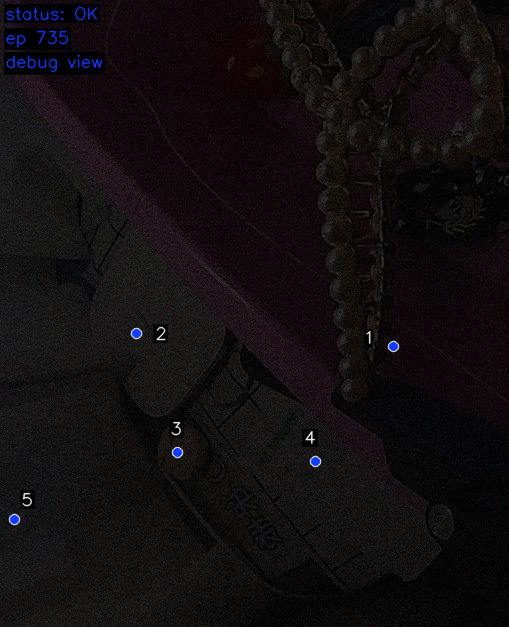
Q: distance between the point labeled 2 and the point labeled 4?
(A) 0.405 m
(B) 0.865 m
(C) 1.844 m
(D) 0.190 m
D
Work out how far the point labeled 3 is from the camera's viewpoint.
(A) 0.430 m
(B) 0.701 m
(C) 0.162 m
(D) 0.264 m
A
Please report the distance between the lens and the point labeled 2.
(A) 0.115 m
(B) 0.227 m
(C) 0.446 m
C
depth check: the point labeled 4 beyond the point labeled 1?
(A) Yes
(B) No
A
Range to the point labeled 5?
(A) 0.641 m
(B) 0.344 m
B
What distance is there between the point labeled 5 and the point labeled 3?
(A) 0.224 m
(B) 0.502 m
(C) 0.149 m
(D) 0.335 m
C
